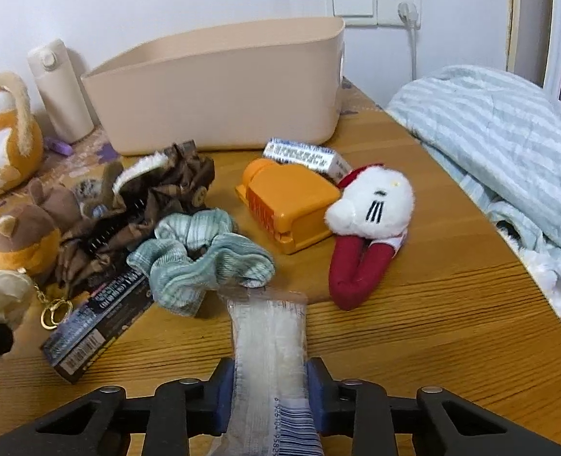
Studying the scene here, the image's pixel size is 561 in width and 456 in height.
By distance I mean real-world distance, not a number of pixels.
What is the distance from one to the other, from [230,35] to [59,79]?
10.47 inches

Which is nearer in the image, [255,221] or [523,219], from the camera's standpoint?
[255,221]

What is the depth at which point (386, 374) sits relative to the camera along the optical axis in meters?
0.18

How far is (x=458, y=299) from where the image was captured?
21.1 cm

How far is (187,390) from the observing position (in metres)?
0.09

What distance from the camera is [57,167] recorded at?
0.46m

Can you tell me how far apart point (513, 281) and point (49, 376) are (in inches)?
13.02

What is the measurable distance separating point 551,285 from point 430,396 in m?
0.32

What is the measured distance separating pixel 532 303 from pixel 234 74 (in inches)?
12.05

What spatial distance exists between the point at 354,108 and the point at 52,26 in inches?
19.62

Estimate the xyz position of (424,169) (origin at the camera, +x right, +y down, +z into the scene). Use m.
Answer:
(0.139, -0.060, 0.330)

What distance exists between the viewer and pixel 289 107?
0.33 meters

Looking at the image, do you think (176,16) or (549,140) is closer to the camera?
(549,140)

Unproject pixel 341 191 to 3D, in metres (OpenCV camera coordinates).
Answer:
(0.043, -0.026, 0.253)

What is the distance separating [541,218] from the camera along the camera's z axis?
31.5 cm

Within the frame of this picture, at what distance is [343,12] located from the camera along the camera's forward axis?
52.2 centimetres

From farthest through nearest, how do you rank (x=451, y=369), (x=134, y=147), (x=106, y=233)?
(x=134, y=147) > (x=106, y=233) > (x=451, y=369)

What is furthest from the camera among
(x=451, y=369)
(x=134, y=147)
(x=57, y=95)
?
(x=57, y=95)

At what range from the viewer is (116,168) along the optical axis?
0.25 metres

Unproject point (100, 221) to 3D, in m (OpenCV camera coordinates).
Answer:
(-0.116, -0.007, 0.216)

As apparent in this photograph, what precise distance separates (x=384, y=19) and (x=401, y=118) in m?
0.24

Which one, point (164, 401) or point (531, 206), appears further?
point (531, 206)

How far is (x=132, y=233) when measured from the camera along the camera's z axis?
219 millimetres
